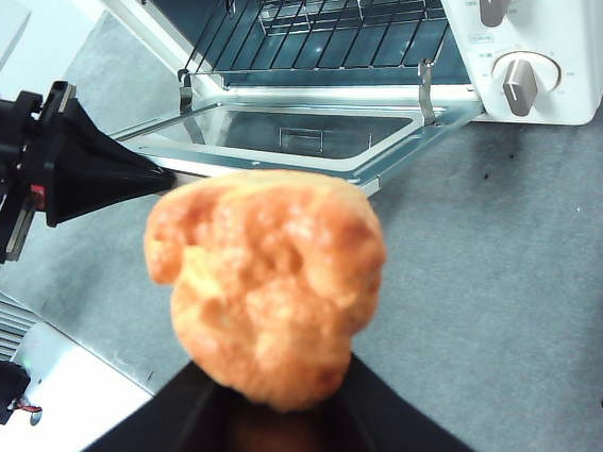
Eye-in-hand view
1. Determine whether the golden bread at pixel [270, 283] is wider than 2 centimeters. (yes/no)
yes
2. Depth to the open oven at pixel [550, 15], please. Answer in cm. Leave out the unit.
23.7
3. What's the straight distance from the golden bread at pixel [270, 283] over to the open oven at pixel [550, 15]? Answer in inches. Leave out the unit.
9.3
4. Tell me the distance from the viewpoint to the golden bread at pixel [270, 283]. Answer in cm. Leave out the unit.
8.1
